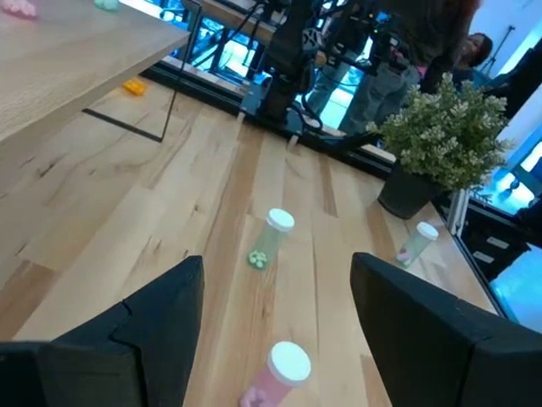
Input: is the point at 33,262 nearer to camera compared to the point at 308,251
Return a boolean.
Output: True
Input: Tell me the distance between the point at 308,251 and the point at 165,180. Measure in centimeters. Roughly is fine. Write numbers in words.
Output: Nineteen centimetres
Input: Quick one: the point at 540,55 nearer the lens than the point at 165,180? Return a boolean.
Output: False
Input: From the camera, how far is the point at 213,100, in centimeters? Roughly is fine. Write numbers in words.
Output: Sixty-eight centimetres
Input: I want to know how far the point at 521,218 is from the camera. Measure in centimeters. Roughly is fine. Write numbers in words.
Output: Eighty-three centimetres
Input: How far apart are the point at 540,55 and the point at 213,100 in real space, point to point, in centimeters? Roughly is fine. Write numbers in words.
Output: Fifty-five centimetres
